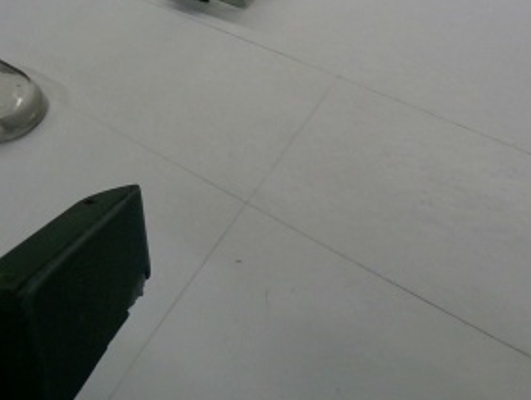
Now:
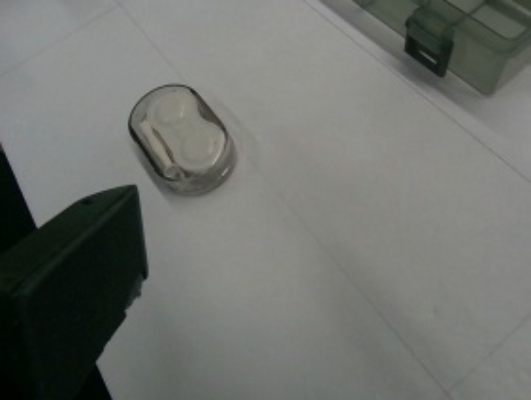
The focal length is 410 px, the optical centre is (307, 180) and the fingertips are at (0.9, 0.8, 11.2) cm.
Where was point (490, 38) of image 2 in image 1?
out of view
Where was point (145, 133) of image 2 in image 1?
out of view
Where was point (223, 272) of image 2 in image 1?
[52, 187]
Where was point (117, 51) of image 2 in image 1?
out of view
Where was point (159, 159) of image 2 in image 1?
out of view
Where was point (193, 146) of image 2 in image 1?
out of view
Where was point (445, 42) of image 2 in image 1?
out of view
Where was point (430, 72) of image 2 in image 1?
[198, 2]
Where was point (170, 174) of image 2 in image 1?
out of view
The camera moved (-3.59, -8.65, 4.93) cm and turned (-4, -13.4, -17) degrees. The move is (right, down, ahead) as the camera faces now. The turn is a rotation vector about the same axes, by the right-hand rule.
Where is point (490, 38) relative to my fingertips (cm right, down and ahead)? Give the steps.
Same point in image 1: out of view, so can't triangulate
Depth ≈ 18.0 cm
Right of the camera = (x - centre x) × depth / focal length = (490 - 307) × 18.0 / 410 = 8.0 cm
Down from the camera = (y - centre y) × depth / focal length = (38 - 180) × 18.0 / 410 = -6.2 cm
Offset = (right, down, depth) - fingertips = (8.0, -6.2, 18.0) - (0.9, 0.8, 11.2) = (7.1, -7.0, 6.8) cm
Between the fingers? no
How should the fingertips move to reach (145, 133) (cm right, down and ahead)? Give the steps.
Same point in image 1: out of view, so can't triangulate
Depth ≈ 21.0 cm
Right of the camera = (x - centre x) × depth / focal length = (145 - 307) × 21.0 / 410 = -8.3 cm
Down from the camera = (y - centre y) × depth / focal length = (133 - 180) × 21.0 / 410 = -2.4 cm
Offset = (right, down, depth) - fingertips = (-8.3, -2.4, 21.0) - (0.9, 0.8, 11.2) = (-9.2, -3.2, 9.8) cm
Between the fingers? no
